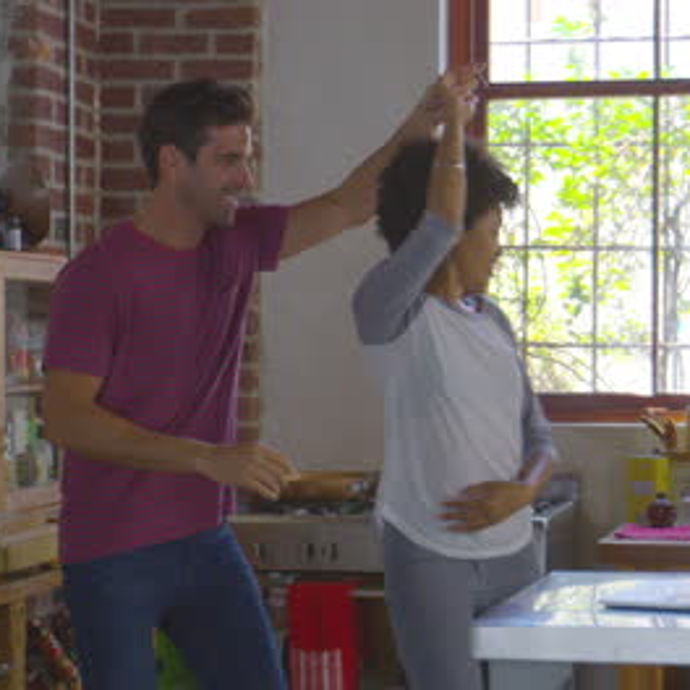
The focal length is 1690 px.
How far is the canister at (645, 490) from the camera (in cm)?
488.3
